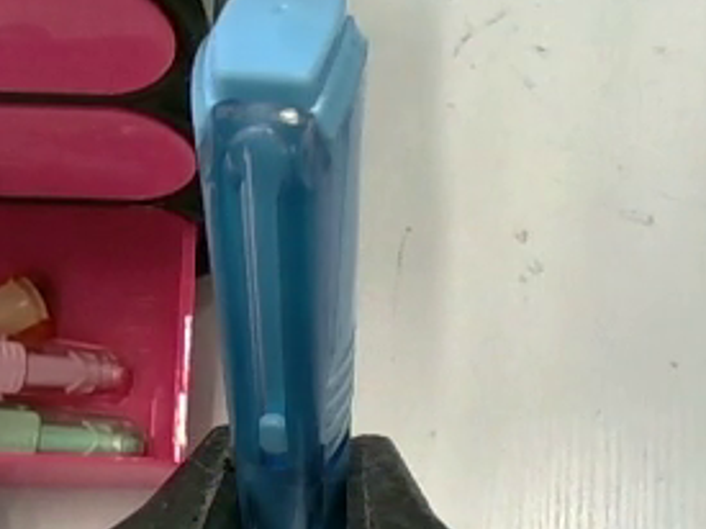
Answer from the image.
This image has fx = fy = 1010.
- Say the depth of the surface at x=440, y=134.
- about 45.0 centimeters
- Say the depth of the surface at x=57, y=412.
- about 36.8 centimeters
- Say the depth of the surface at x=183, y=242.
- about 37.0 centimeters
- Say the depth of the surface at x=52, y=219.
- about 40.5 centimeters
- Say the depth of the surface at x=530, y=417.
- about 39.1 centimeters
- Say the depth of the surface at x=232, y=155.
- about 8.4 centimeters
